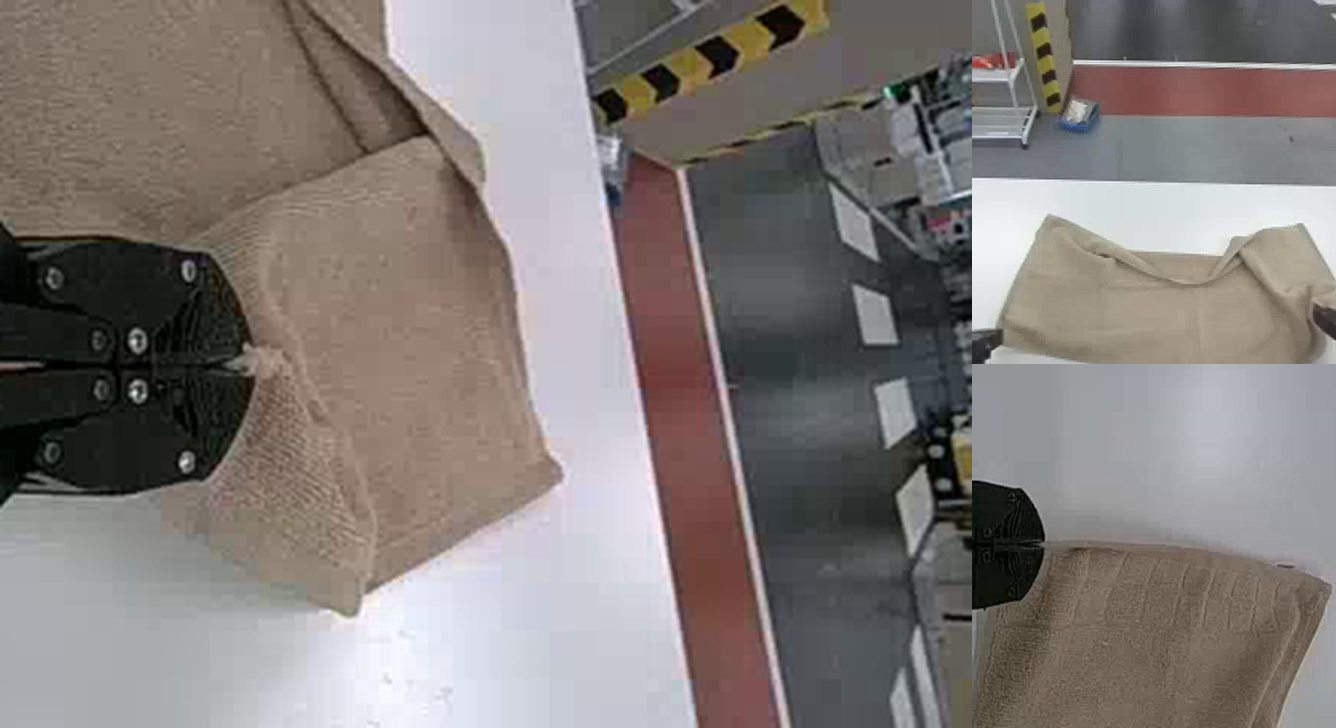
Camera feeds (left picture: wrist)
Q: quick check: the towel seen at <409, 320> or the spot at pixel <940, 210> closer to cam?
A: The towel seen at <409, 320> is nearer.
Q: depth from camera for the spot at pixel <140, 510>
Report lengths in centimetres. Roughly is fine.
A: It's about 23 cm away.
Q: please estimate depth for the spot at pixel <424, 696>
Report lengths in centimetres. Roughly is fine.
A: Depth: 31 cm.
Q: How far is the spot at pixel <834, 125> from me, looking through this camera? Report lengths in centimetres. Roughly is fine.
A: It's roughly 609 cm from the lens.
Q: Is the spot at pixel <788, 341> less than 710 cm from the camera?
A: Yes.
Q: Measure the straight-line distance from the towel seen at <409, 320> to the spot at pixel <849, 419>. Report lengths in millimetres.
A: Around 5338 mm, point to point.
